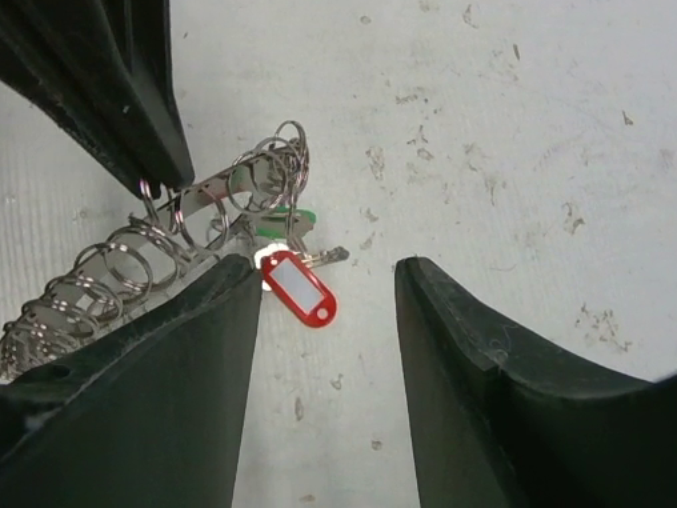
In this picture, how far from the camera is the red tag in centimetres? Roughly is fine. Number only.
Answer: 31
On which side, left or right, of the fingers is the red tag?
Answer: left
